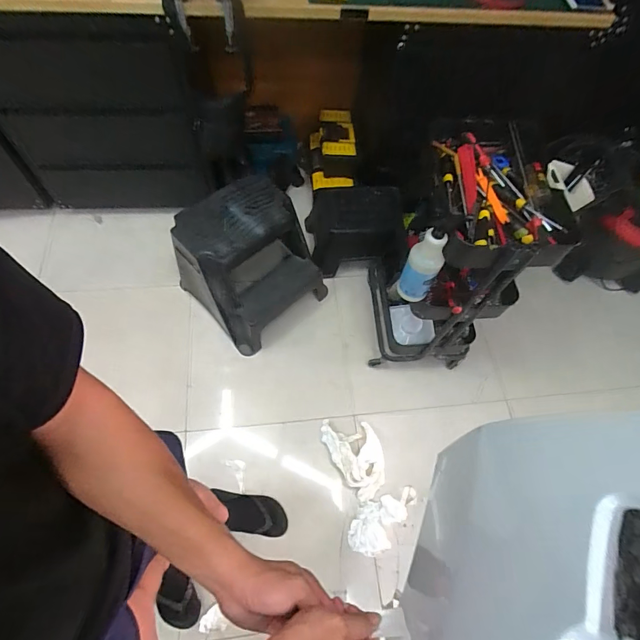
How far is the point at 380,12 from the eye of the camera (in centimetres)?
108.0

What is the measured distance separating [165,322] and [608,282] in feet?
6.476

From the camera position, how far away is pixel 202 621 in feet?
3.762

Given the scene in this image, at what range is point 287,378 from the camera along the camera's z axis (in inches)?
61.00

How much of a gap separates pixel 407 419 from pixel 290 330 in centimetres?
59.0

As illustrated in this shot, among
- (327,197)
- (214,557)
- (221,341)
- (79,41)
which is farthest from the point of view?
(327,197)

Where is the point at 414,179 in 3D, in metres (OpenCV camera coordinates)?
(0.393, -0.584, 1.617)

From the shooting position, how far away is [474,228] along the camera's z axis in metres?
0.941

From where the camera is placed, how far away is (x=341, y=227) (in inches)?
62.61

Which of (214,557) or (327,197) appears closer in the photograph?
(214,557)

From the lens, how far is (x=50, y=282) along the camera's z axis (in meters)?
1.666

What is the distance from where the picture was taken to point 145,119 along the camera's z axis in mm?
1314

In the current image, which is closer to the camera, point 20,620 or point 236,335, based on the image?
point 20,620

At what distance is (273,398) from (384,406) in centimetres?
42.3

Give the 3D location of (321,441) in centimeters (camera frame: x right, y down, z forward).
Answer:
(0.5, 43.3, 138.7)

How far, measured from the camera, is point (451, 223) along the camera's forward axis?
2.884 ft

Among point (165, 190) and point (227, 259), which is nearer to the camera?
point (227, 259)

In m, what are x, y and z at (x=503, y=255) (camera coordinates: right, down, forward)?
(0.411, -0.145, 0.872)

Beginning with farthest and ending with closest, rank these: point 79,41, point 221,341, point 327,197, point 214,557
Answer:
1. point 327,197
2. point 221,341
3. point 79,41
4. point 214,557

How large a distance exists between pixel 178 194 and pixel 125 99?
0.438m

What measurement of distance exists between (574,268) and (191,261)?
1.586 metres

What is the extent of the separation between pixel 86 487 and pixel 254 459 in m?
1.080

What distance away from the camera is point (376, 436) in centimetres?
139.5
